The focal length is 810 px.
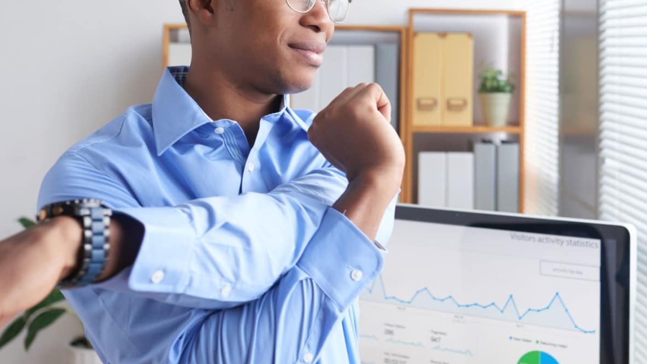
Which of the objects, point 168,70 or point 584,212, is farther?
point 584,212

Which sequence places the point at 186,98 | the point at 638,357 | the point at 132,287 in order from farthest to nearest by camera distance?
1. the point at 638,357
2. the point at 186,98
3. the point at 132,287

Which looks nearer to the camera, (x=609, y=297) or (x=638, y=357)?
(x=609, y=297)

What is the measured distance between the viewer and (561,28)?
263 centimetres

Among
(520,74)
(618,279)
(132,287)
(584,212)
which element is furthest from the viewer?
(520,74)

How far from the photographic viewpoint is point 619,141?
209 cm

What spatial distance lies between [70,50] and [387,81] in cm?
131

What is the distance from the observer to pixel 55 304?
3.51 meters

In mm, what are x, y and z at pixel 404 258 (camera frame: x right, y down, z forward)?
(149, 139, 1479)

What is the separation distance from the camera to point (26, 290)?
0.57 metres

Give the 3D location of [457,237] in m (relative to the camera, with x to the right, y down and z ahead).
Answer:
(0.24, 0.10, 1.43)

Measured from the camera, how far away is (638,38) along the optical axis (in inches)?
77.9

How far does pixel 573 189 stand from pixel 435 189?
0.79 metres

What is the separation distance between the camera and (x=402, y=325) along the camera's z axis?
148 cm

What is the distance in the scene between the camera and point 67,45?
3.42 m

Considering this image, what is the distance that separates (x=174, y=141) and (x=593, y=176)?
5.21 ft

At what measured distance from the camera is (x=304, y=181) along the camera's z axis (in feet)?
3.28

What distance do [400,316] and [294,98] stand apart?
1.81m

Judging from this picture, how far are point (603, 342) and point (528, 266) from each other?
172 millimetres

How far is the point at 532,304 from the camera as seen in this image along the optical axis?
53.0 inches

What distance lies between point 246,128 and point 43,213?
17.6 inches

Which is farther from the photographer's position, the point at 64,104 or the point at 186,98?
the point at 64,104

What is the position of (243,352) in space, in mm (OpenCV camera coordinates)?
(-81, 175, 846)
